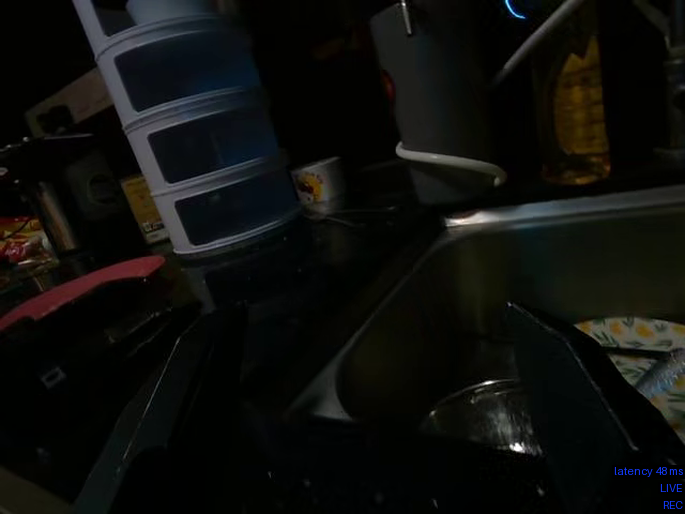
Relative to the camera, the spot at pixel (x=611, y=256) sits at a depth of 46.0 centimetres.
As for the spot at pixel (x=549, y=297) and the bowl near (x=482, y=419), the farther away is the spot at pixel (x=549, y=297).
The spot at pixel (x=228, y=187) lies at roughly 63.1 centimetres from the camera.
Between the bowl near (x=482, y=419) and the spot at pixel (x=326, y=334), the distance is 15.4 centimetres.
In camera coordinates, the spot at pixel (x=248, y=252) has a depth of 60.0 centimetres.
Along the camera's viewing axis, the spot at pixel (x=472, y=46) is 47.9 centimetres out.
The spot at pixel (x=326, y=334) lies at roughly 33.2 centimetres from the camera.
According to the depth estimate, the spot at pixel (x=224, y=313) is 9.6 centimetres from the camera.
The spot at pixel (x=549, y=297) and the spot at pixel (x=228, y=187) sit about 45.0 centimetres from each other.
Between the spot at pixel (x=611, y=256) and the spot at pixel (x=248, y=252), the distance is 43.9 centimetres.
